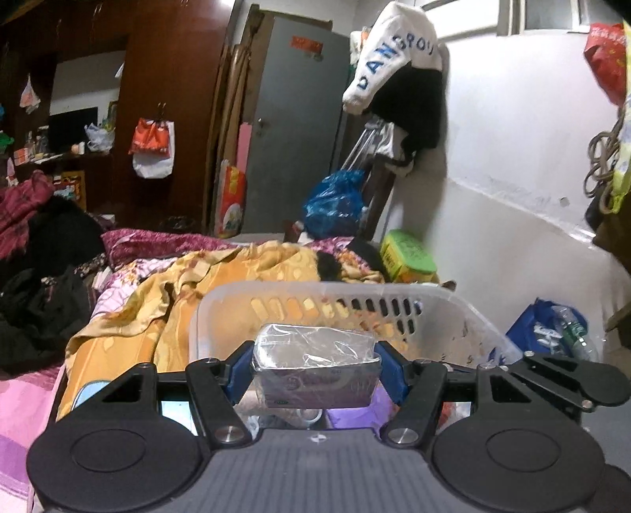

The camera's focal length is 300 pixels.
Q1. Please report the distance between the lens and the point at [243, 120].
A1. approximately 221.8 cm

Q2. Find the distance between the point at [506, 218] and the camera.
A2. approximately 81.0 cm

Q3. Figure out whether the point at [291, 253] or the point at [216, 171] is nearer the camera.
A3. the point at [291, 253]

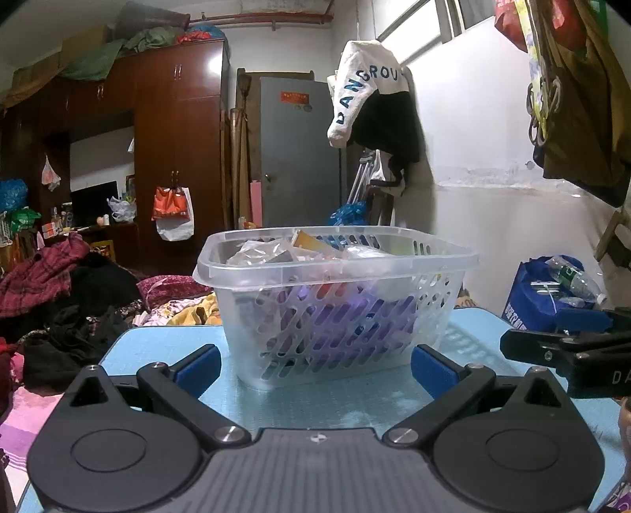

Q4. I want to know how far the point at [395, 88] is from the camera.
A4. approximately 123.5 cm

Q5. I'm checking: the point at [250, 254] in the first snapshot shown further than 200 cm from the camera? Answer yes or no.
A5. no

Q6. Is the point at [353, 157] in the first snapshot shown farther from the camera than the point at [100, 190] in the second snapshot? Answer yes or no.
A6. no

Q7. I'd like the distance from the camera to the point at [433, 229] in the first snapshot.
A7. approximately 119.2 cm

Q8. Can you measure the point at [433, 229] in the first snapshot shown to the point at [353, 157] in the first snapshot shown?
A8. approximately 84.8 cm

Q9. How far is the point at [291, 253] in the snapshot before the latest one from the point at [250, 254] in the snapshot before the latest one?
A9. approximately 16.3 cm

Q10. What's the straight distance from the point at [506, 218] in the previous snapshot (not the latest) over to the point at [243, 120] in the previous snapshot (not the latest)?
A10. approximately 221.4 cm

